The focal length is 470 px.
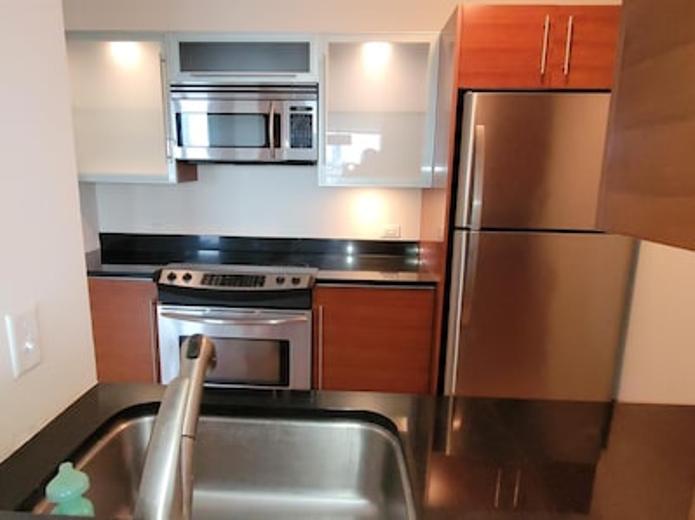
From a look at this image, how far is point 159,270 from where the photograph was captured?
7.62ft

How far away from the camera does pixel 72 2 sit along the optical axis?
2.44 m

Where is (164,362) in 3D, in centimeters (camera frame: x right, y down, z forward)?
(-94, 53, 238)

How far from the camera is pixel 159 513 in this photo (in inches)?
19.6

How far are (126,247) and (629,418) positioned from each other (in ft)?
8.95

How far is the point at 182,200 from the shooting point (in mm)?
2805

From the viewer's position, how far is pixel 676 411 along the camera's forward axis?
1.17 meters

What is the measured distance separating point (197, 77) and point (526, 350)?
6.78 feet

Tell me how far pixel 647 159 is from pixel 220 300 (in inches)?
78.2

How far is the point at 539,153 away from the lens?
1931mm

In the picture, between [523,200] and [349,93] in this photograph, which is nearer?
[523,200]

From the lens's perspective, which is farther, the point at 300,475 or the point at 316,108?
the point at 316,108

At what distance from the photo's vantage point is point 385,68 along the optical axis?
8.03 ft

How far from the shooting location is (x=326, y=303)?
2336 mm

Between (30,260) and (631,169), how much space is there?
961 millimetres

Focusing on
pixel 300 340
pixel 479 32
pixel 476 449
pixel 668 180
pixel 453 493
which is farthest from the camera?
pixel 300 340

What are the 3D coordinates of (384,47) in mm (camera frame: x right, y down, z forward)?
(187, -1098, 2421)

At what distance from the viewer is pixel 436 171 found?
228 centimetres

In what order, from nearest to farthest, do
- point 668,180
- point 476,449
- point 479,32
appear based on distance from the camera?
point 668,180 → point 476,449 → point 479,32

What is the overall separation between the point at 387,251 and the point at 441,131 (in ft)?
2.73

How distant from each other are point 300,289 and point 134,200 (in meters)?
1.29

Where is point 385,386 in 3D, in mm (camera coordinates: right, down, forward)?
(195, 653, 2408)
